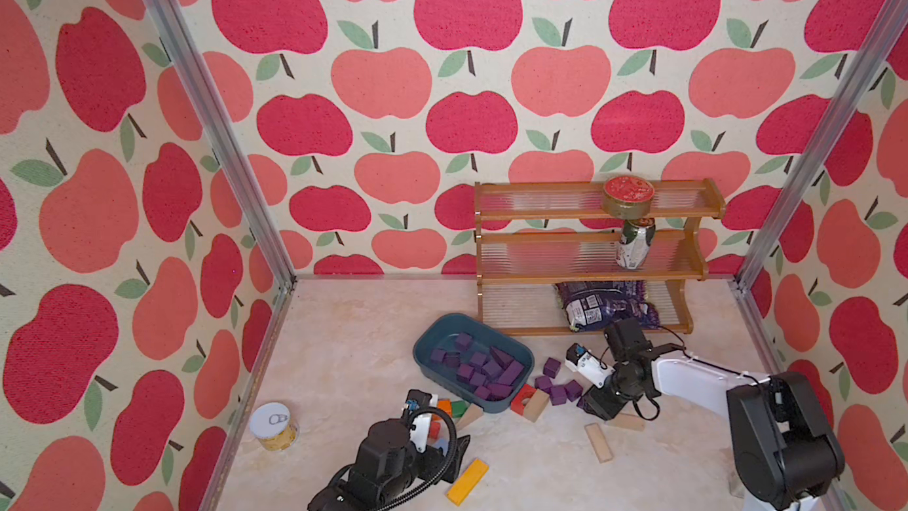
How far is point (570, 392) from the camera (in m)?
0.992
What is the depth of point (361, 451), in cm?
62.9
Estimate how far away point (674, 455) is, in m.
0.937
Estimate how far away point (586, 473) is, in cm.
90.9
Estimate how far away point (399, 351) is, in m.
1.096
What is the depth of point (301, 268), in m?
1.258
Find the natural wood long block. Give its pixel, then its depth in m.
(594, 433), 0.949 m
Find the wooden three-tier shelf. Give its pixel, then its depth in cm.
(551, 257), 121.6 cm
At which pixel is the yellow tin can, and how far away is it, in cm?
(271, 422), 91.0 cm
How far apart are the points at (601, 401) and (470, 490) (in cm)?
29.3
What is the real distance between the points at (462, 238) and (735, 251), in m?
0.689
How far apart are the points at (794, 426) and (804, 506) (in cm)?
9.0
